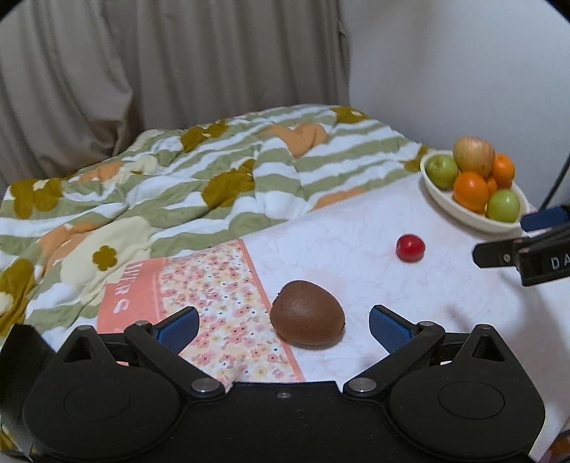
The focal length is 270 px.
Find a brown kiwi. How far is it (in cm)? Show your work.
Pixel: (305, 314)
Edges: (273, 304), (343, 327)
Size in the image = sqrt((343 - 273)**2 + (327 - 304)**2) = 74 px
Physical size ~ 6.2 cm
Distance from the camera = focal length * physical size / size in the image = 270 * 6.2 / 74 = 22.6 cm
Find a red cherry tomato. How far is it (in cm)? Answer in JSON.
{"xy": [410, 248], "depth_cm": 26.6}
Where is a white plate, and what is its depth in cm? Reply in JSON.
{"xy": [472, 219], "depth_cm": 27.9}
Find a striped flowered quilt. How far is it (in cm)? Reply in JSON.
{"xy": [182, 192], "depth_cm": 70.9}
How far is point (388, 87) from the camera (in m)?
1.00
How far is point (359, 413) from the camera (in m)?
0.05
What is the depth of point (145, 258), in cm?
56.8
